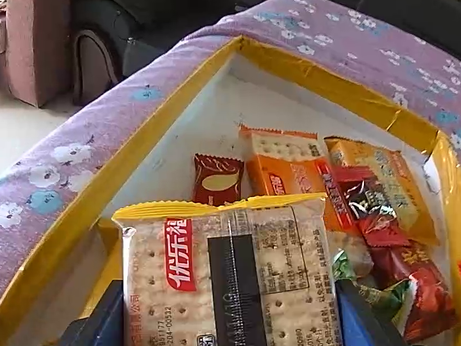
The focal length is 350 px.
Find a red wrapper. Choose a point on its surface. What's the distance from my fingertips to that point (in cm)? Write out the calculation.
Where the fingertips would meet: at (230, 285), depth ≈ 13.1 cm
Red wrapper: at (217, 183), depth ≈ 21.2 cm
Forward = object depth − fingertip depth = 21.2 − 13.1 = 8.1 cm
Right of the fingertips ≈ -0.8 cm
Down from the fingertips ≈ -4.1 cm
Straight-line distance = √(forward² + right² + down²) = √(8.1² + (-0.8)² + (-4.1)²) = 9.1 cm
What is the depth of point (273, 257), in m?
0.107
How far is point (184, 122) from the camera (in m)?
0.249
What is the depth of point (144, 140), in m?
0.195
